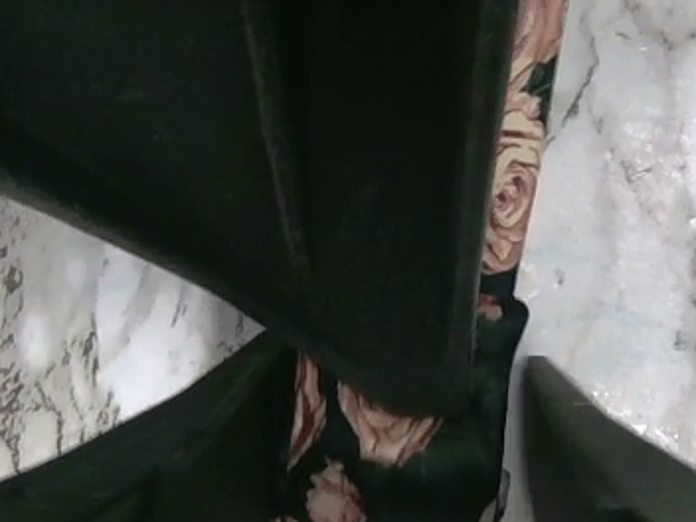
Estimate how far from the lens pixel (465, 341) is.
11.1 centimeters
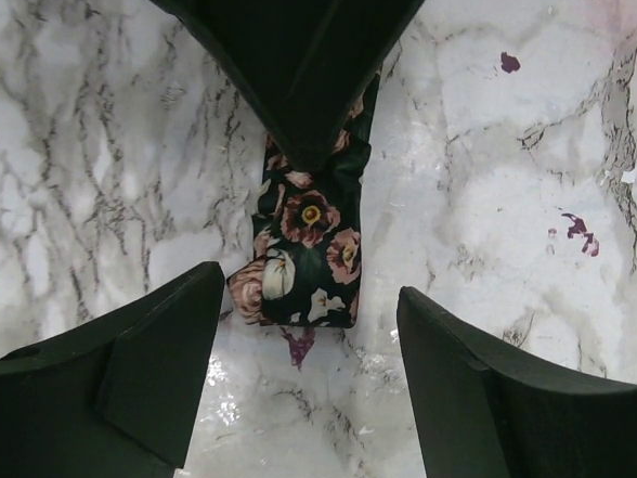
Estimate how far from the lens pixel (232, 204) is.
17.3 centimeters
